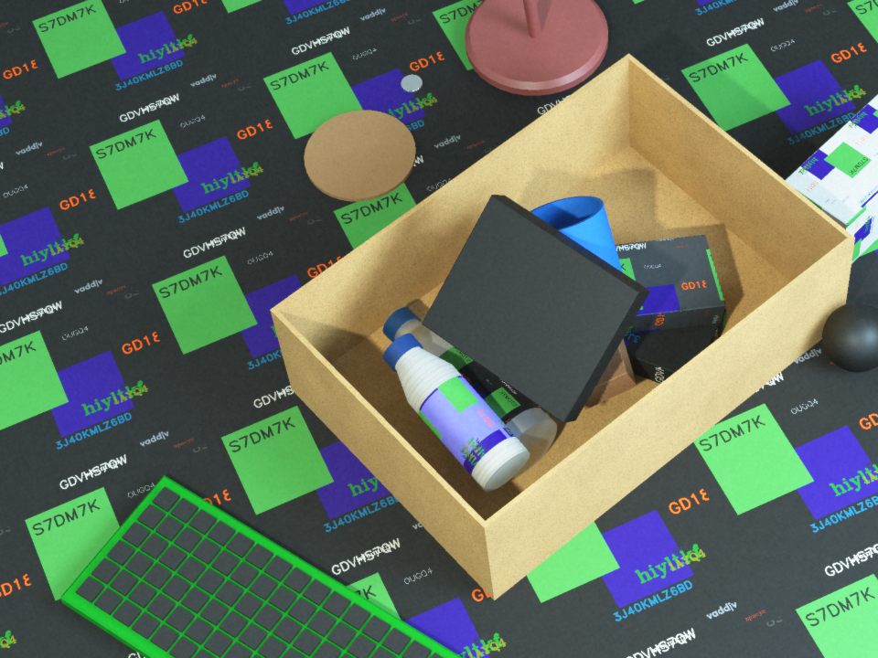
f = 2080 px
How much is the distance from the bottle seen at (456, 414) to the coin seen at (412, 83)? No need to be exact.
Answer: ~43 cm
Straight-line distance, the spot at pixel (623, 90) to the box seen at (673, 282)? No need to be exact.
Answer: ~19 cm
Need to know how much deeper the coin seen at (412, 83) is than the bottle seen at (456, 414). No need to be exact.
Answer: ~31 cm
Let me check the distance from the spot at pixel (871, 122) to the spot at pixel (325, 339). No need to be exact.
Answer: ~49 cm
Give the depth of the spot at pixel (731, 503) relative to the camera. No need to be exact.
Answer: ~164 cm
